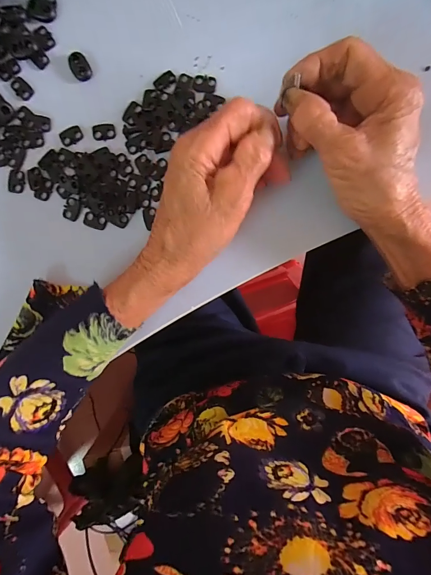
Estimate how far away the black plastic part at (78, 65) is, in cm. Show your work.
Opposite edges: (72, 52), (86, 81)
Physical size: about 2.5 cm
Size in the image = sqrt((86 - 72)^2 + (81 - 52)^2) = 32 px
Focal length: about 330 px
Distance = focal length * physical size / size in the image = 330 * 2.5 / 32 = 25.8 cm
